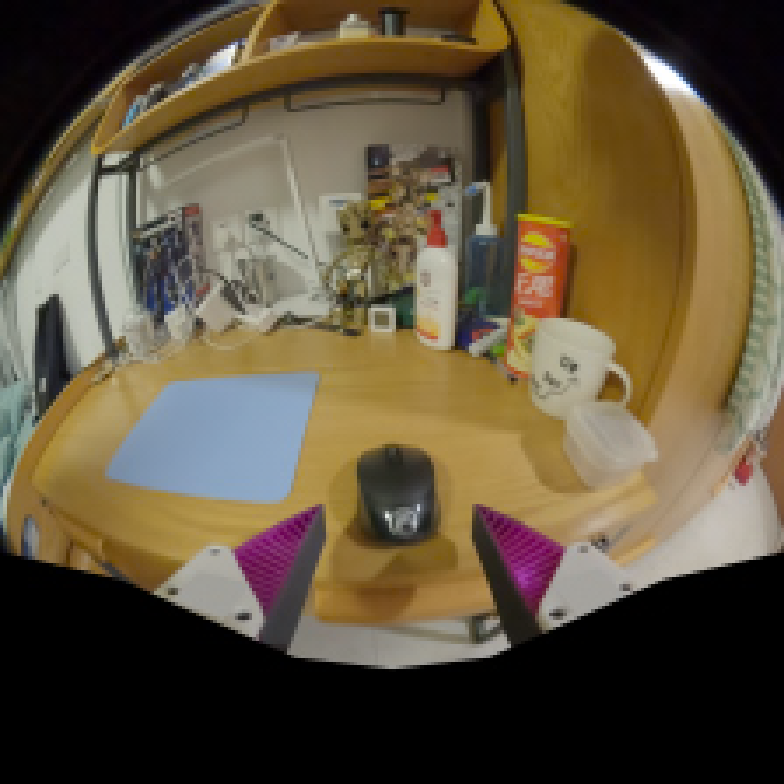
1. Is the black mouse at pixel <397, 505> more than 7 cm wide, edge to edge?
no
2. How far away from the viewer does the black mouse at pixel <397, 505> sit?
18.9 cm
